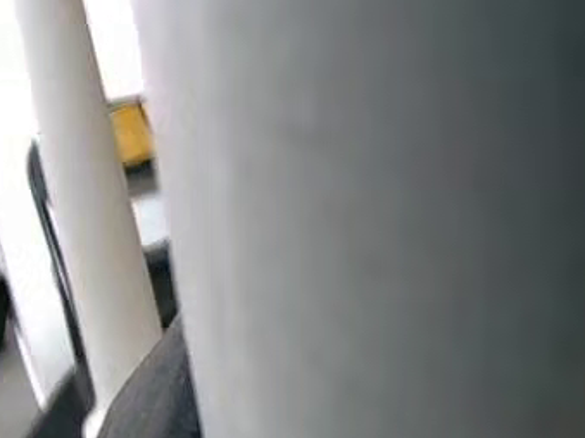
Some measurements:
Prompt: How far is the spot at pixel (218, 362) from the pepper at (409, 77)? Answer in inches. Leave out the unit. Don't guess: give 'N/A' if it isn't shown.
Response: N/A

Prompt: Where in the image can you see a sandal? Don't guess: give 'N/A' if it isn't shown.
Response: N/A

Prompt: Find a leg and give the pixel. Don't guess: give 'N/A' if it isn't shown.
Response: (501, 164)

